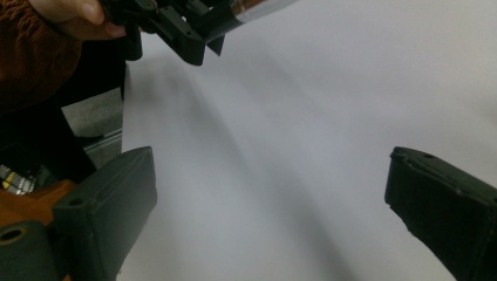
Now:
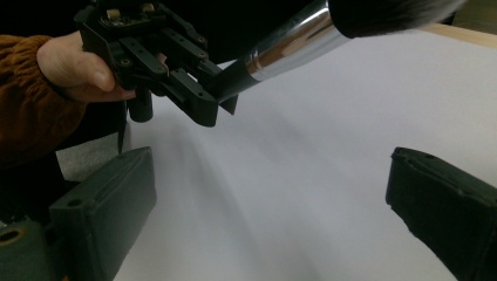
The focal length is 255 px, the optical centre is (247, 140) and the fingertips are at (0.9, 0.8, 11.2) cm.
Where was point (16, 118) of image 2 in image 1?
[13, 57]
